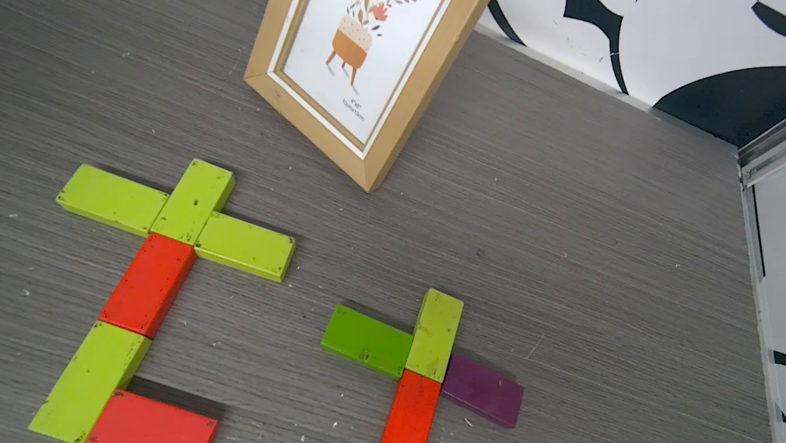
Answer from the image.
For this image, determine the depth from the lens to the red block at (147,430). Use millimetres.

228 mm

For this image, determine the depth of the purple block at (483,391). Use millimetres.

284 mm

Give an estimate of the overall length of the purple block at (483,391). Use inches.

2.3 in

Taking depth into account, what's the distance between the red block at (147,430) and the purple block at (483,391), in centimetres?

20.7 cm

